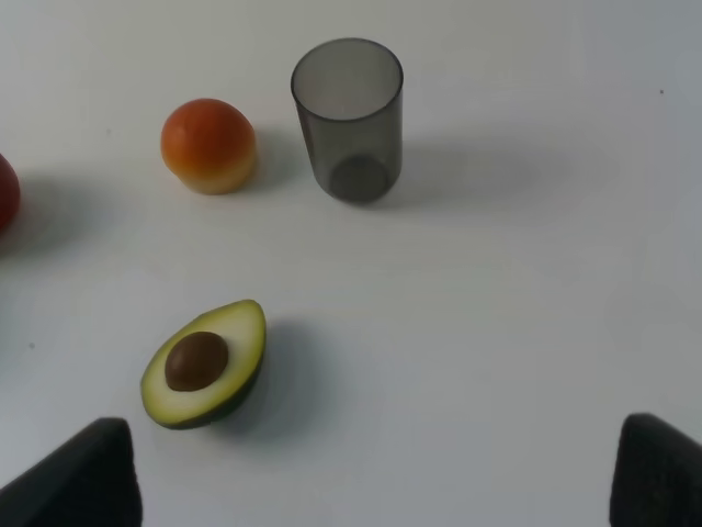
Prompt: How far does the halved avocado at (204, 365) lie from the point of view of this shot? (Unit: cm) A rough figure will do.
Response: 37

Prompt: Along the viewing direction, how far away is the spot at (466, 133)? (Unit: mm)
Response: 496

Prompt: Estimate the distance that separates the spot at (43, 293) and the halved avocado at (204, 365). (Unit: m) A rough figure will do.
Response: 0.15

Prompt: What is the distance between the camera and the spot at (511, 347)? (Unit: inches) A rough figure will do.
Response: 16

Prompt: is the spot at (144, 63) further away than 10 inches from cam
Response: yep

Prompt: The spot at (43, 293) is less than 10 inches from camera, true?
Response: nope

